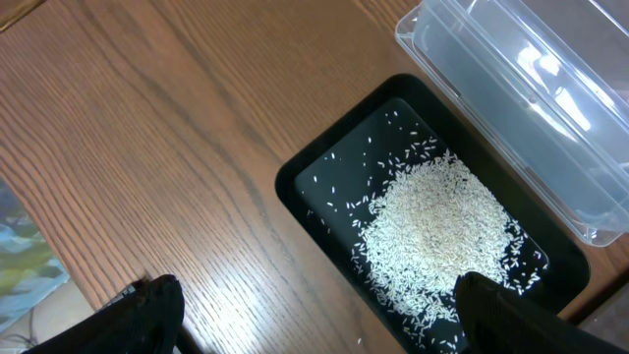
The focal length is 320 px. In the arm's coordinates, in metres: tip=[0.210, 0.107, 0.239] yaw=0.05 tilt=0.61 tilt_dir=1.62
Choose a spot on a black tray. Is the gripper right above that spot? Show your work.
Black tray: at (366, 136)
Spot straight below the gripper: (315, 244)
Error right in the image ≈ 0.055 m
Error up in the image ≈ 0.118 m
Image right, in the arm's axes = (cos(yaw), sin(yaw)) = (cos(0.05), sin(0.05)) = (0.999, 0.050)
Image up, in the arm's axes = (-sin(yaw), cos(yaw)) = (-0.050, 0.999)
Move = error right × image right + error up × image up = 0.055 × (0.999, 0.050) + 0.118 × (-0.050, 0.999) = (0.049, 0.121) m
Target = tip + move = (0.210, 0.107) + (0.049, 0.121) = (0.259, 0.228) m
Length of the move = √(0.049² + 0.121²) = 0.131 m
Lined up (within 0.02 m)? 0.131 ≥ 0.02, so no
